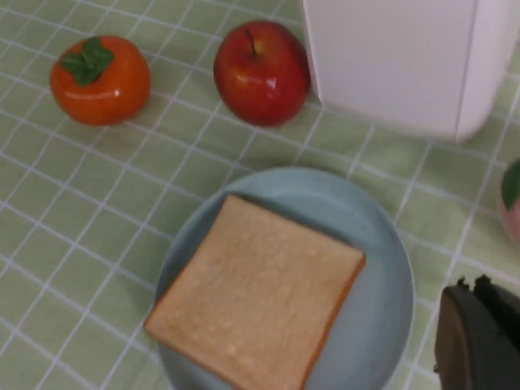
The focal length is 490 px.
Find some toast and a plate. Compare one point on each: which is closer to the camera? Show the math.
Toast: at (243, 316), depth ≈ 32.7 cm
Plate: at (305, 194), depth ≈ 39.1 cm
Comparison: 32.7 < 39.1
Answer: toast
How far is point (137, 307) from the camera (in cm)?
38.9
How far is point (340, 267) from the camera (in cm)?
32.6
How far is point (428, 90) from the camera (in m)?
0.323
